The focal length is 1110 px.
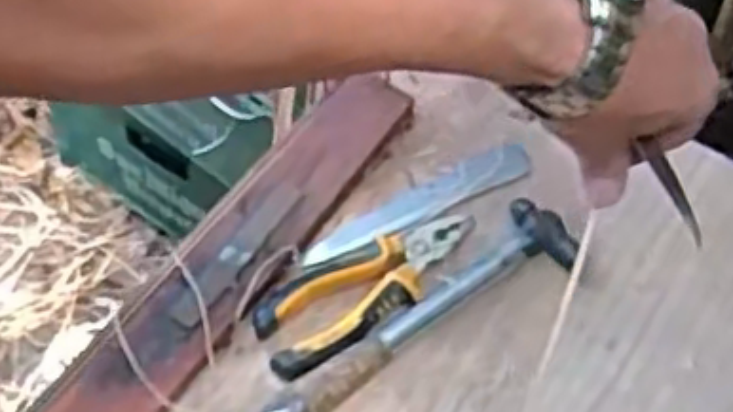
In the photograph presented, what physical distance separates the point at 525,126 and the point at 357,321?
196 millimetres

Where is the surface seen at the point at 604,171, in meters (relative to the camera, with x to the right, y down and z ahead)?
(0.114, -0.017, 0.534)

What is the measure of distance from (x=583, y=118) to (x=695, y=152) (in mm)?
358

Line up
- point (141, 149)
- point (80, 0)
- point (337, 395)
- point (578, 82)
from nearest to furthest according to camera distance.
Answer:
point (80, 0)
point (578, 82)
point (337, 395)
point (141, 149)

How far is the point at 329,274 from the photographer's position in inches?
27.57

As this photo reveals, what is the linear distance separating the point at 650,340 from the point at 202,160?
0.788 metres

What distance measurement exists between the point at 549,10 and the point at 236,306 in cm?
31.8

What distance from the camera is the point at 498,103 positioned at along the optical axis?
2.543 ft

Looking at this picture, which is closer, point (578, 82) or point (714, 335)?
point (578, 82)

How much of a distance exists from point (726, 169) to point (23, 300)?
992mm

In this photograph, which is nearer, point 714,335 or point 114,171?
point 714,335

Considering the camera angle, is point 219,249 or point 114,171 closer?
point 219,249

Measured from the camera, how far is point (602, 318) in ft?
2.319

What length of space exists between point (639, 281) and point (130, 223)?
0.935 meters

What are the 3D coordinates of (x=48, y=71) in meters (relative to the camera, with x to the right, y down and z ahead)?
(-0.104, -0.044, 0.359)

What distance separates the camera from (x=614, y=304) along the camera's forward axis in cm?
71.2

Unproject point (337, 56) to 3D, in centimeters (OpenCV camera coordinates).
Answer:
(-1.0, -5.3, 39.2)

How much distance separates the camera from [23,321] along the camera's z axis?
4.718ft

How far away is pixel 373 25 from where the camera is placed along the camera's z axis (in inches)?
15.13

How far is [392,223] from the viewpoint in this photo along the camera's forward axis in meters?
0.730

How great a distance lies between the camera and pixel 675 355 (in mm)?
703

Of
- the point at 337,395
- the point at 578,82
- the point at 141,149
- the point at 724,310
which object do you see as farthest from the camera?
the point at 141,149

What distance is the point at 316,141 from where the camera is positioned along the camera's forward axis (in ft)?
2.386
